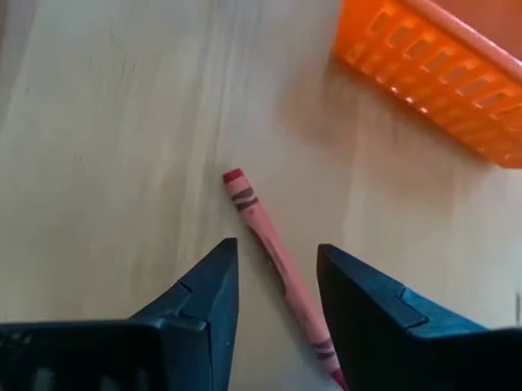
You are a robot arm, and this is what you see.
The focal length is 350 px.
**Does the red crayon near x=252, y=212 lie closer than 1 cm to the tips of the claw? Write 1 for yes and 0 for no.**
0

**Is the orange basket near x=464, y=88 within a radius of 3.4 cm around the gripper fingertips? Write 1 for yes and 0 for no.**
0

